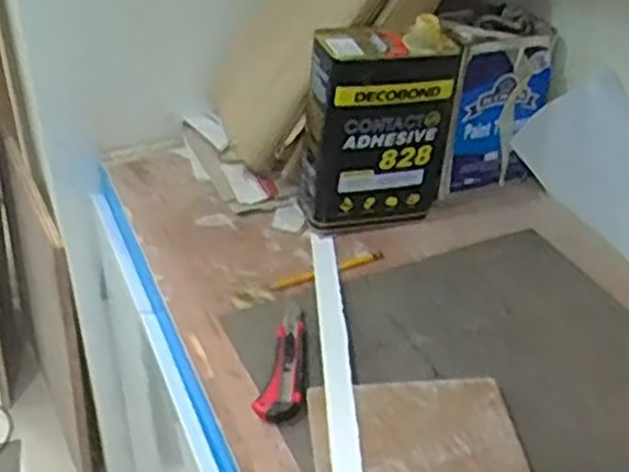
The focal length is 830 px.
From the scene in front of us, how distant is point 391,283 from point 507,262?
160 mm

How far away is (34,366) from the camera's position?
1.85m

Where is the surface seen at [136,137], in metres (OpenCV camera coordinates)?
(-0.269, -0.149, 1.262)

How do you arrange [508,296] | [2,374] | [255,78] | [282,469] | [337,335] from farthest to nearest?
[2,374]
[255,78]
[508,296]
[337,335]
[282,469]

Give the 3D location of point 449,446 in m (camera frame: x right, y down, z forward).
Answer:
(0.129, 0.201, 0.787)

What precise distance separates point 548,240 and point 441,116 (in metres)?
0.24

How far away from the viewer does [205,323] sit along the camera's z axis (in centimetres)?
94.8

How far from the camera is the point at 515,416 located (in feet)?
2.73

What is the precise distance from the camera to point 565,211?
113.0 cm

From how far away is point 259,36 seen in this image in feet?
3.62

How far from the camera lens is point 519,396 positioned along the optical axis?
2.839 ft

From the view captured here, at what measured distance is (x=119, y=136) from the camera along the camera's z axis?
4.129 ft

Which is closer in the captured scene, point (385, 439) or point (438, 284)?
point (385, 439)

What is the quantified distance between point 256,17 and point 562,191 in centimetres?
47.3

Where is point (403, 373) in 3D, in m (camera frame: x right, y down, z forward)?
(0.098, 0.152, 0.912)

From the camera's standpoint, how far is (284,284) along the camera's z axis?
3.288 feet

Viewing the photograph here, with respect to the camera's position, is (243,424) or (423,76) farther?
(423,76)

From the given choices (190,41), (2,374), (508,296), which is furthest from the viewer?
(2,374)

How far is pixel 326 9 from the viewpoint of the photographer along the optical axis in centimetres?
103.5

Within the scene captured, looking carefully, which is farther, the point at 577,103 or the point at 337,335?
the point at 577,103

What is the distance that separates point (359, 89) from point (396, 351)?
311mm

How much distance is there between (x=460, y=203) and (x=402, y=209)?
0.10 m

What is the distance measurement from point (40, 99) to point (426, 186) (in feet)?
2.04
